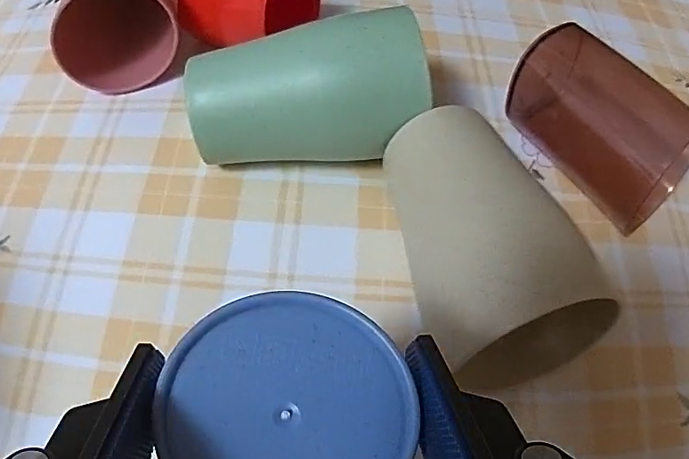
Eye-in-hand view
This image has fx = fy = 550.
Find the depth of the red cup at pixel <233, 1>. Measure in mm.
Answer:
279 mm
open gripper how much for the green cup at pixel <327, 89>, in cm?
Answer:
6.2 cm
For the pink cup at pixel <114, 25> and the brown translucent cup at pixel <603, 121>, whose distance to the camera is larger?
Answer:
the pink cup
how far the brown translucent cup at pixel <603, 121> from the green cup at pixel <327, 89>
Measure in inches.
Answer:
5.1 in
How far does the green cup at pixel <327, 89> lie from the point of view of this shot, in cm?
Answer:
22.8 cm
